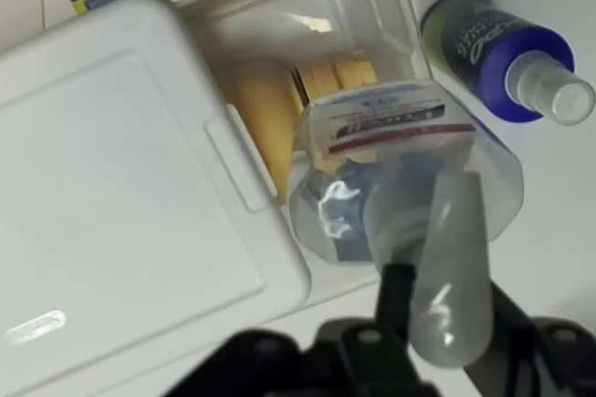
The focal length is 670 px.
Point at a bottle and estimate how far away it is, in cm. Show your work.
Location: (510, 59)
Endpoints: (488, 108), (527, 21)
Apparent size = √((527 − 488)² + (108 − 21)²) = 95 px
Real size ≈ 4.7 cm
Depth = focal length × real size ÷ apparent size = 670 × 4.7 ÷ 95 = 33.1 cm
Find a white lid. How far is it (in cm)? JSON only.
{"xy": [19, 241], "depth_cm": 37.6}
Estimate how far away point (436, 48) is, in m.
0.436
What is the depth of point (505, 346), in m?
0.147
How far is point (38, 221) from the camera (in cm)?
37.3
